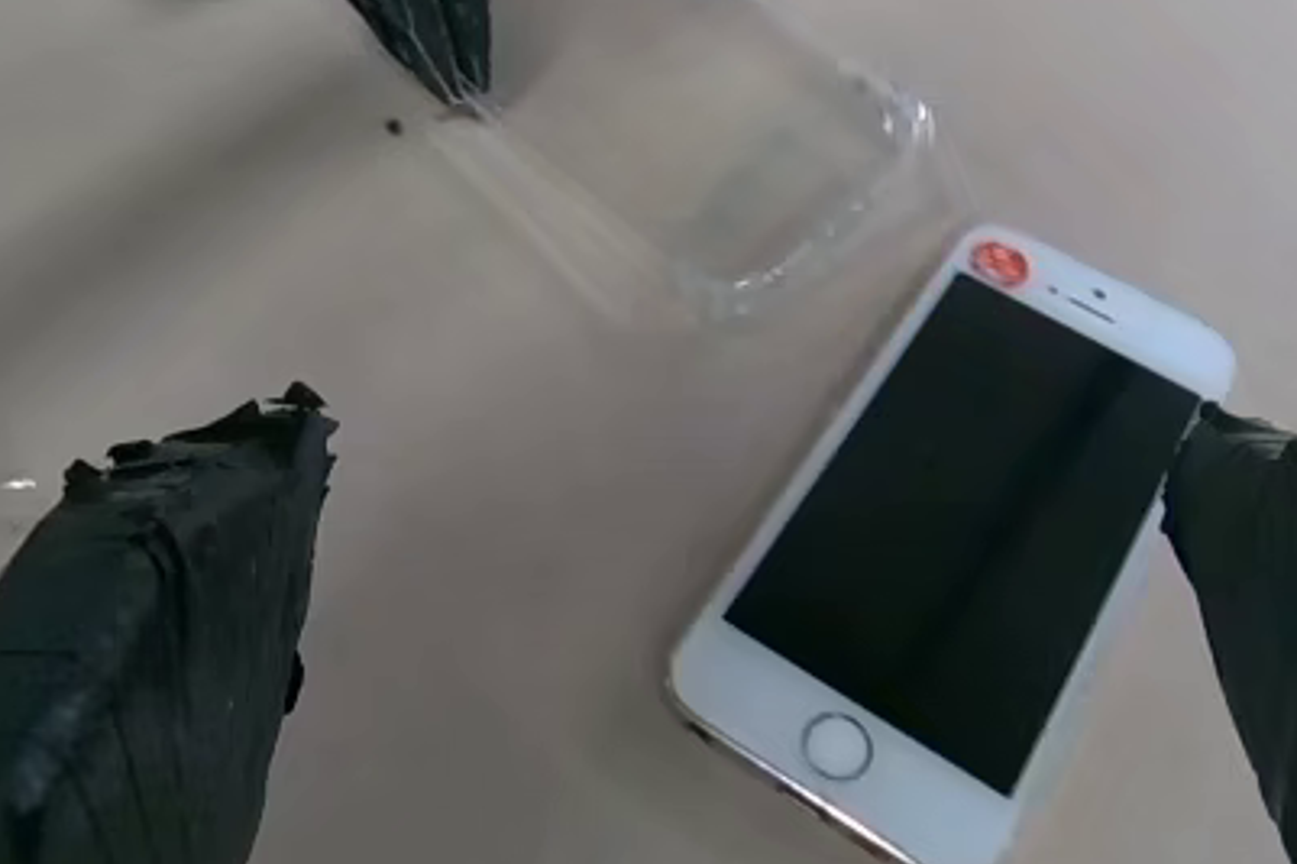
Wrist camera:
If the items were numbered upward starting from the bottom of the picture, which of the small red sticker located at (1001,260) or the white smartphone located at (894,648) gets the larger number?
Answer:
The small red sticker
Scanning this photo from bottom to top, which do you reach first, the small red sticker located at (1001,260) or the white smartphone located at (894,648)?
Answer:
The white smartphone
